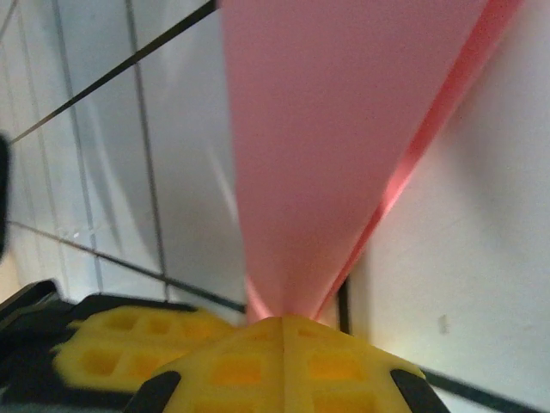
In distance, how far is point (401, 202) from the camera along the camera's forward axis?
72 millimetres

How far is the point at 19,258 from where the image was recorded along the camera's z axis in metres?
0.499

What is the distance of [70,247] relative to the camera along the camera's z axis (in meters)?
0.275

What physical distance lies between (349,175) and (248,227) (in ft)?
0.128

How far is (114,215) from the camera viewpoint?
0.193 meters

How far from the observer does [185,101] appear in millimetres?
125

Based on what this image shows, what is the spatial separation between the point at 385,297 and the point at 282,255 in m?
0.028

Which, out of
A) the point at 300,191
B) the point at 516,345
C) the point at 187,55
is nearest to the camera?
the point at 516,345

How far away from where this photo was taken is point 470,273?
0.213ft

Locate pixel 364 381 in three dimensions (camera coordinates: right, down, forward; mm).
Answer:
(16, 31, 61)

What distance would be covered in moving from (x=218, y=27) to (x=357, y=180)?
0.229ft

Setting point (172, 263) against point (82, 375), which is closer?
point (82, 375)

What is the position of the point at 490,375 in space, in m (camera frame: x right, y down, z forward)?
(0.042, 0.032, 0.065)

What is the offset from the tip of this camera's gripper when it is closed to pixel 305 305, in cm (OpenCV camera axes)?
(0.6, -0.9, -0.2)

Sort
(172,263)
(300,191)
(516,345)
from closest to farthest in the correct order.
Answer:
(516,345)
(300,191)
(172,263)

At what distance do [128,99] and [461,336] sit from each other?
0.159 meters

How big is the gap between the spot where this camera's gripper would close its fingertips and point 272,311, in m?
0.009

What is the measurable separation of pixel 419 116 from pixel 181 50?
94mm

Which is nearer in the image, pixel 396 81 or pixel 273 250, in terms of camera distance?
pixel 396 81

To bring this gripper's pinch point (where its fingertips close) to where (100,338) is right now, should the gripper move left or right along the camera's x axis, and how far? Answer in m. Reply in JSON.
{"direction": "left", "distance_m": 0.053}

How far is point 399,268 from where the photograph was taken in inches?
2.97

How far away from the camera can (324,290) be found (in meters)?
0.085

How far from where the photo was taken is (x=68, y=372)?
0.085m

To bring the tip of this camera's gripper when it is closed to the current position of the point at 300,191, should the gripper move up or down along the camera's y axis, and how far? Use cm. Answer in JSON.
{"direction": "up", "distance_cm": 3.9}

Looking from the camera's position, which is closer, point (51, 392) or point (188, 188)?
point (51, 392)

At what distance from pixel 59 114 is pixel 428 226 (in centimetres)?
26.0

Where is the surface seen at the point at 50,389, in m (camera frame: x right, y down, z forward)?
(-0.054, 0.043, 0.080)
